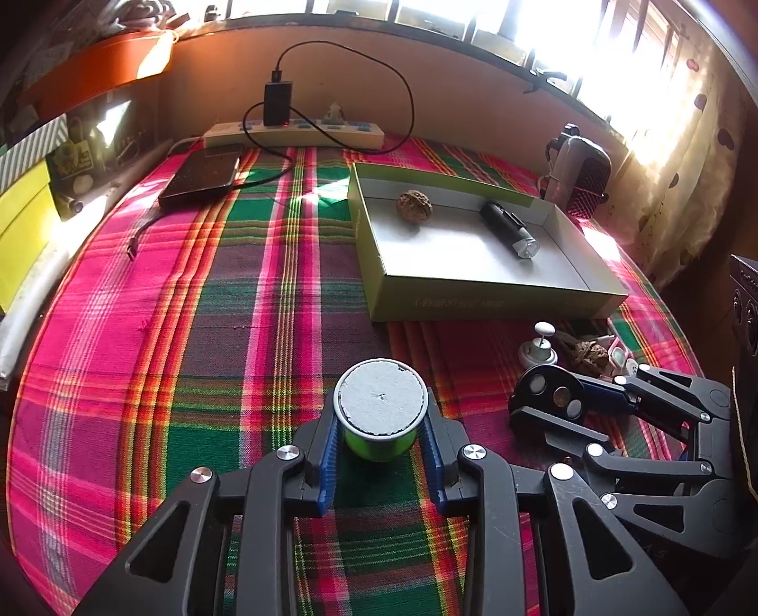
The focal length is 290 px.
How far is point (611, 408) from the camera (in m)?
0.117
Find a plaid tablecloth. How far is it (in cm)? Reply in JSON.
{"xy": [190, 308], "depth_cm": 14.5}
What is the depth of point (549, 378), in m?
0.134
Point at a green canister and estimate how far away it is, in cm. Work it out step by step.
Location: (380, 412)
Edge pixels: (340, 422), (428, 393)
Apparent span = sqrt((428 - 340)**2 + (422 - 393)**2) = 93 px
Real span ~ 3.3 cm
Depth = focal length * real span / apparent span = 290 * 3.3 / 93 = 10.3 cm
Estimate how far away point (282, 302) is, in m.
0.161
